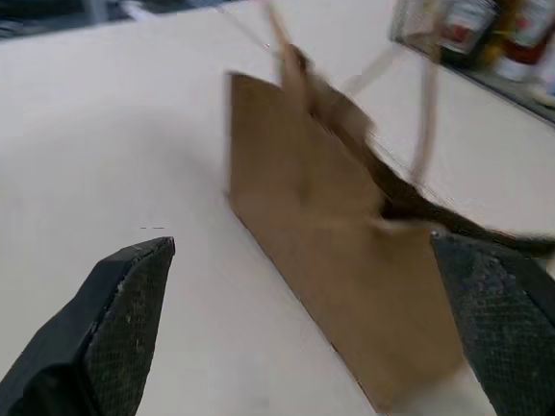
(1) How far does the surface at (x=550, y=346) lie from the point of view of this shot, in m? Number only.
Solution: 0.06
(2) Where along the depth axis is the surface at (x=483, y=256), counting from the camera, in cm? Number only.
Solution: 8
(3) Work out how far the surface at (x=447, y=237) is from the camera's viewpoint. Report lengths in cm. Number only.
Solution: 10
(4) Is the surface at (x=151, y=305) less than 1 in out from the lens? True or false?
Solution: False.
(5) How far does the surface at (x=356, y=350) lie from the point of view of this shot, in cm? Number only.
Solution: 22
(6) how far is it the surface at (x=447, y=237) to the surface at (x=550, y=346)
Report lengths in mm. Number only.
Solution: 40
